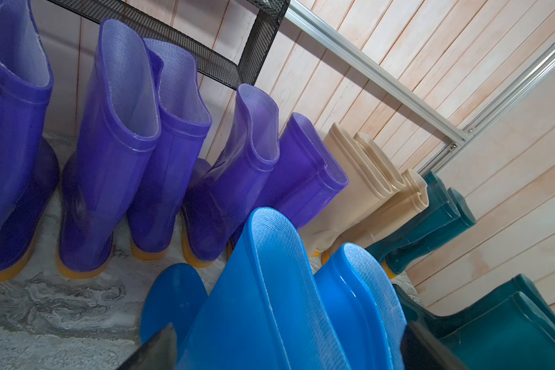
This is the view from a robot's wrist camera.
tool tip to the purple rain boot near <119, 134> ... 179 millimeters.
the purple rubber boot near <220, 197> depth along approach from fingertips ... 233 millimeters.
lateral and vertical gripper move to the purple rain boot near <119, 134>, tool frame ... 125 millimeters to the left, then 42 millimeters up.
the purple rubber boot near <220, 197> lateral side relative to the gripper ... Left.
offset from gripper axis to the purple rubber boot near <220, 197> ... 92 millimeters to the left, then 66 millimeters down.
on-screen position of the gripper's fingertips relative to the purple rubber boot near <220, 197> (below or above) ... Below.
